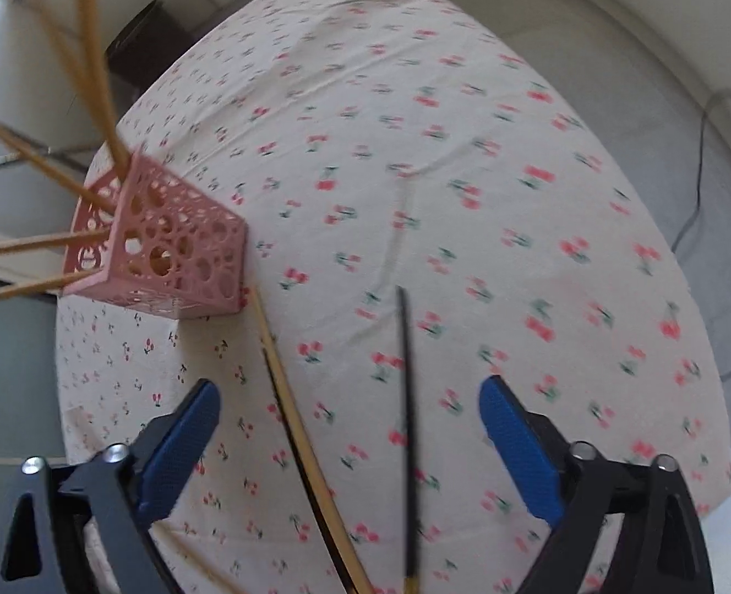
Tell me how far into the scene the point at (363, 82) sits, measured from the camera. 21.5 centimeters
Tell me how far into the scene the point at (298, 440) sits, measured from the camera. 17.7 centimeters
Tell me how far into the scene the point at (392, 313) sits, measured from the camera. 17.6 centimeters
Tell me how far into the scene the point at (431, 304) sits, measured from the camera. 17.0 centimeters
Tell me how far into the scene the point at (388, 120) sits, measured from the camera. 20.0 centimeters
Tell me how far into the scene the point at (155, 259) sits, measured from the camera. 15.2 centimeters
